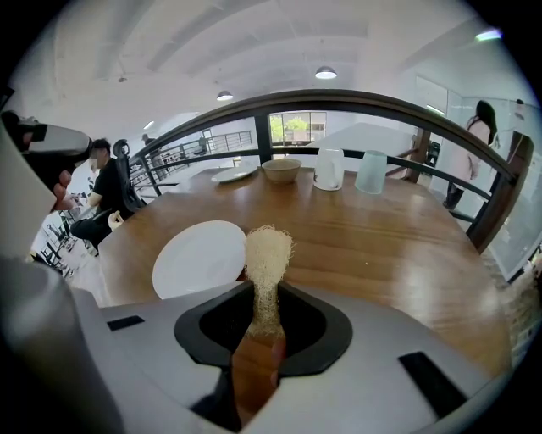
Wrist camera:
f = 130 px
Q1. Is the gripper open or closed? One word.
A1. Closed

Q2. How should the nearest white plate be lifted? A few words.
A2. Gently by the rim, kept level

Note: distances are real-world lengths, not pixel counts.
Q3. What is the Euclidean distance between the spot at (179, 126) and the spot at (319, 232)?
A3. Straight line: 93.4 centimetres.

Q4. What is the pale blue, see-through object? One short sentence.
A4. It is a cup standing upside down or upright on the table.

Q5. Order the spot at (356, 128) and the sponge seen at (268, 250) by distance to the camera: which is closest?
A5. The sponge seen at (268, 250) is the nearer one.

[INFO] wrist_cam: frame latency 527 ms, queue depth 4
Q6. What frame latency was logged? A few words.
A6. 527 ms

